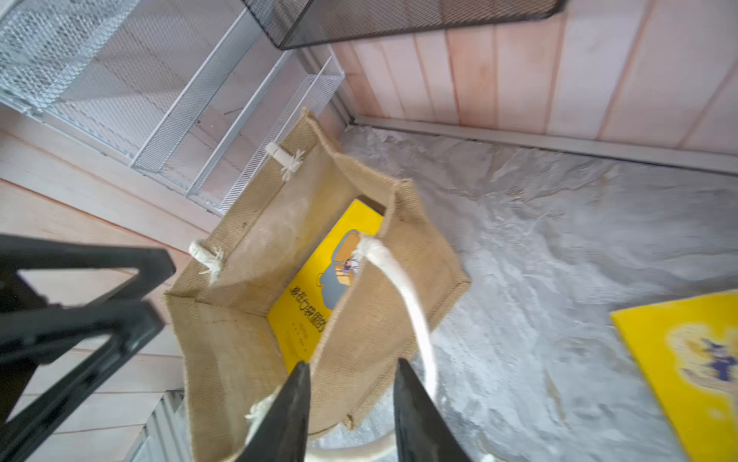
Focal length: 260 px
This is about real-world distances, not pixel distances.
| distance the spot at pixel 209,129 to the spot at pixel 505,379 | 55.1 cm |
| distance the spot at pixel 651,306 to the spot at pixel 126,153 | 66.7 cm |
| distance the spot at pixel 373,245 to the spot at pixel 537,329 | 26.0 cm |
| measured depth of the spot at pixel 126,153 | 37.5 cm |
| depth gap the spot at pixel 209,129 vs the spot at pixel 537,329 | 14.3 cm |
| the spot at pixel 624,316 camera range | 26.9 cm |
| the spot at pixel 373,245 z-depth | 17.1 cm |
